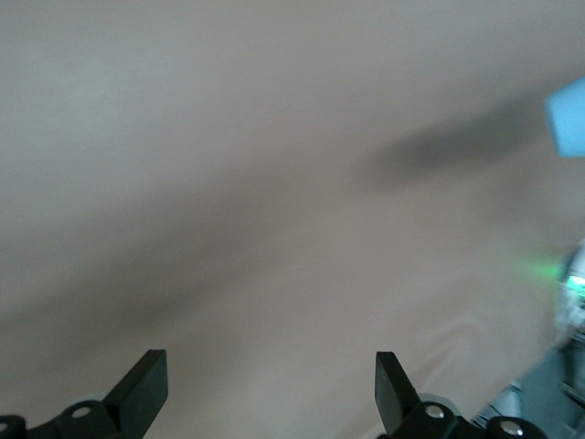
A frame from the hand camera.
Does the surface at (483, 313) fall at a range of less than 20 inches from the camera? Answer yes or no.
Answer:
No.
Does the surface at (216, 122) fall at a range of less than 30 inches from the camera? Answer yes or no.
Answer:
Yes.
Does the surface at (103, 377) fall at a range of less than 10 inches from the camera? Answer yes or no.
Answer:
No.
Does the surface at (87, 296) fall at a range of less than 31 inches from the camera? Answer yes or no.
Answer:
Yes.
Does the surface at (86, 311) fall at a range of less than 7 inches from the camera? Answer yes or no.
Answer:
No.
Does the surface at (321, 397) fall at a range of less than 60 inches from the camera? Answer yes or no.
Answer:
Yes.
